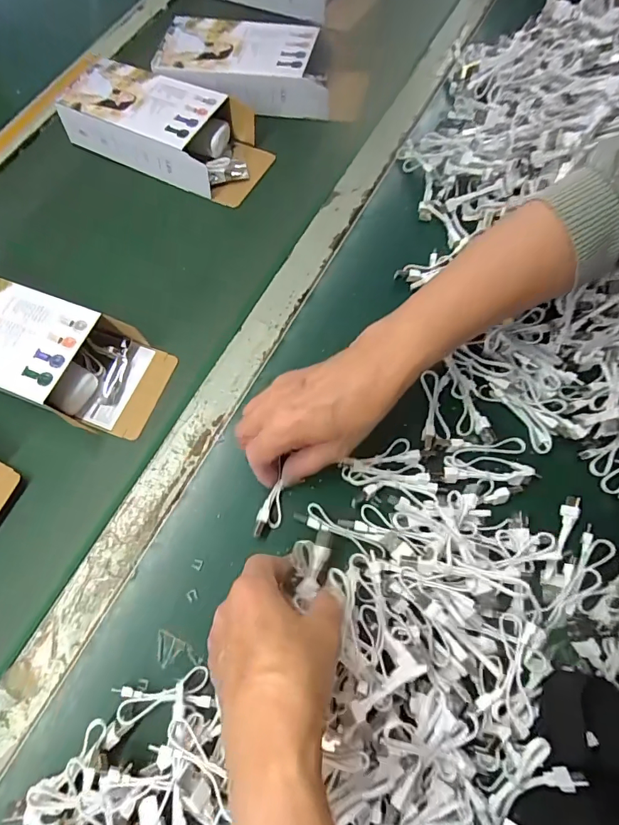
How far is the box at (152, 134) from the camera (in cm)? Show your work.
Edges: (68, 86), (268, 169)
Actual size ≈ 26.1 cm
Size in the image = √((268 − 68)² + (169 − 86)²) = 217 px
Focal length ≈ 430 px
Depth = focal length × actual size ÷ size in the image = 430 × 26.1 ÷ 217 = 51.7 cm
